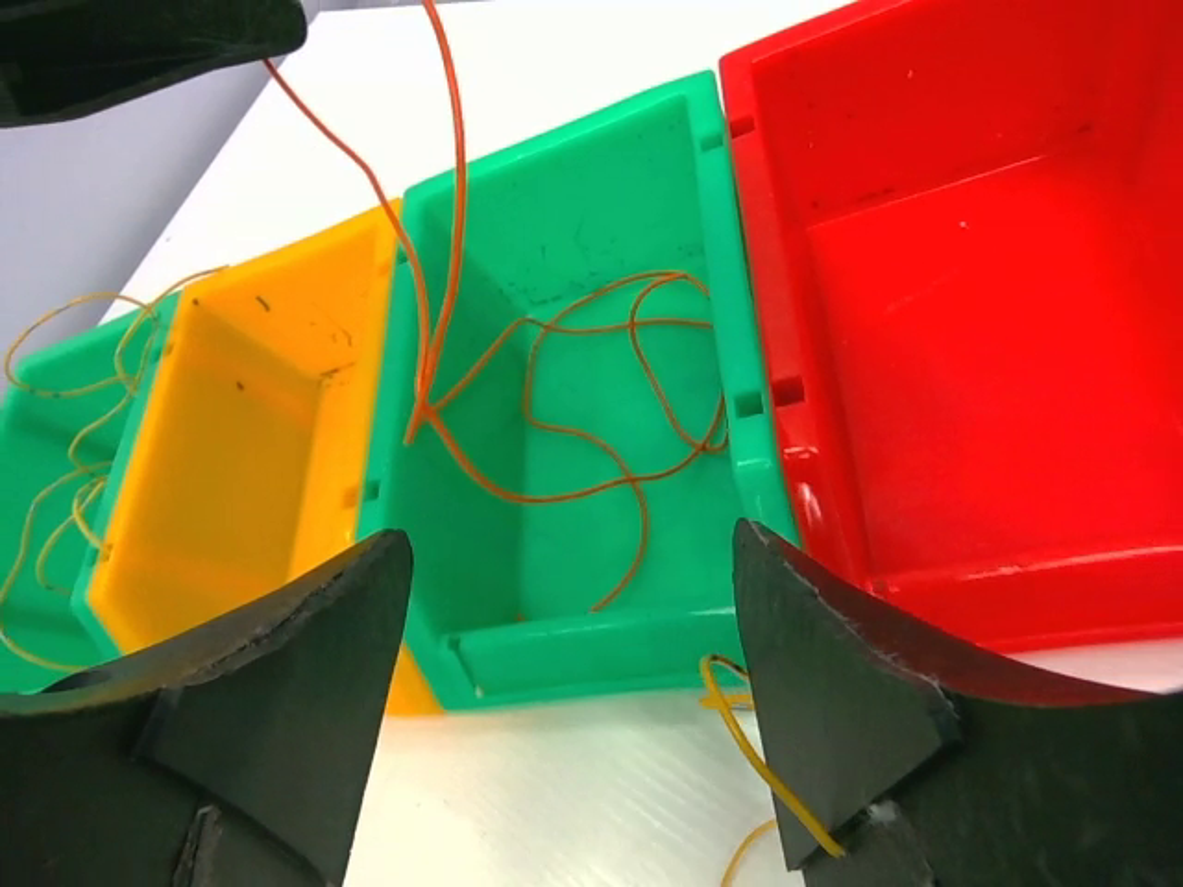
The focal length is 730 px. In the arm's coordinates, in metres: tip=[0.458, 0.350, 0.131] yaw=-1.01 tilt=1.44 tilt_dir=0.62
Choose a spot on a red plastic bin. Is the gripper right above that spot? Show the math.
Red plastic bin: pixel (958, 167)
Going straight down, the gripper lands at: (667, 622)
Gap right in the image ~ 0.108 m
Gap up in the image ~ 0.149 m
Image right, in the arm's axes = (cos(yaw), sin(yaw)) = (cos(-1.01), sin(-1.01)) = (0.532, -0.847)
Image up, in the arm's axes = (-sin(yaw), cos(yaw)) = (0.847, 0.532)
Move = gap right * image right + gap up * image up = 0.108 * (0.532, -0.847) + 0.149 * (0.847, 0.532) = (0.184, -0.012) m
Target = tip + move = (0.458, 0.350) + (0.184, -0.012) = (0.642, 0.338) m
Distance to move = sqrt(0.184**2 + (-0.012)**2) = 0.184 m
Lined up (within 0.02 m)? 0.184 >= 0.02, so no
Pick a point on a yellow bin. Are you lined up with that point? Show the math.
Yellow bin: pixel (241, 498)
Going straight down, the gripper lands at: (667, 622)
Gap right in the image ~ -0.191 m
Gap up in the image ~ 0.085 m
Image right, in the arm's axes = (cos(yaw), sin(yaw)) = (cos(-1.01), sin(-1.01)) = (0.532, -0.847)
Image up, in the arm's axes = (-sin(yaw), cos(yaw)) = (0.847, 0.532)
Move = gap right * image right + gap up * image up = -0.191 * (0.532, -0.847) + 0.085 * (0.847, 0.532) = (-0.030, 0.207) m
Target = tip + move = (0.458, 0.350) + (-0.030, 0.207) = (0.428, 0.557) m
Distance to move = sqrt((-0.030)**2 + 0.207**2) = 0.209 m
Lined up (within 0.02 m)? 0.209 >= 0.02, so no
